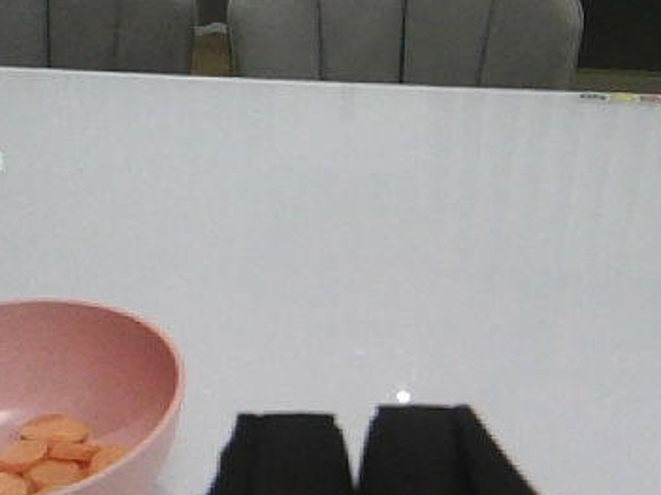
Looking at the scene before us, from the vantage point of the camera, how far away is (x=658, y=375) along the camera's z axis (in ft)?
1.535

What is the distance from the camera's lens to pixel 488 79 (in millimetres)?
1275

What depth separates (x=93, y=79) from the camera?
88.3cm

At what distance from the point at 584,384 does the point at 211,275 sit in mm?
221

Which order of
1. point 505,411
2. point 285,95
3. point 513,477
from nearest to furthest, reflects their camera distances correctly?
point 513,477 → point 505,411 → point 285,95

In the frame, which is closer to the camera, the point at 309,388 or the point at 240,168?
the point at 309,388

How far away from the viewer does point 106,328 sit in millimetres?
403

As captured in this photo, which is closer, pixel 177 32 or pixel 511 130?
pixel 511 130

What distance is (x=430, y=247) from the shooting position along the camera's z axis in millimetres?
589

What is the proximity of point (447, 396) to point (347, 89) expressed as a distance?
48.9cm

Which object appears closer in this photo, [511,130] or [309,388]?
[309,388]

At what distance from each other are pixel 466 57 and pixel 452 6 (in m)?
0.072

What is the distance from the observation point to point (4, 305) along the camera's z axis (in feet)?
1.323

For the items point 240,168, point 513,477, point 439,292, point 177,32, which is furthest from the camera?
point 177,32

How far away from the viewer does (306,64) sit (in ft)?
4.232

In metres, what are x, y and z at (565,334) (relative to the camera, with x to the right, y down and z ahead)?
(0.127, 0.046, 0.500)

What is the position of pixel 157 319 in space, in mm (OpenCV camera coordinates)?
(-93, 39, 502)

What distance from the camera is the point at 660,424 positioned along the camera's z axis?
0.431 meters

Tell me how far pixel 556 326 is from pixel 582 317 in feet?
0.064

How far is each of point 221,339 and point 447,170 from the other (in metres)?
0.286

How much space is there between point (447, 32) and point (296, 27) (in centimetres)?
21.2

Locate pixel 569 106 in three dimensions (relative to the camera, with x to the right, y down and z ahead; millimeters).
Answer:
(218, -129, 845)

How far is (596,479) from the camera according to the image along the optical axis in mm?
396
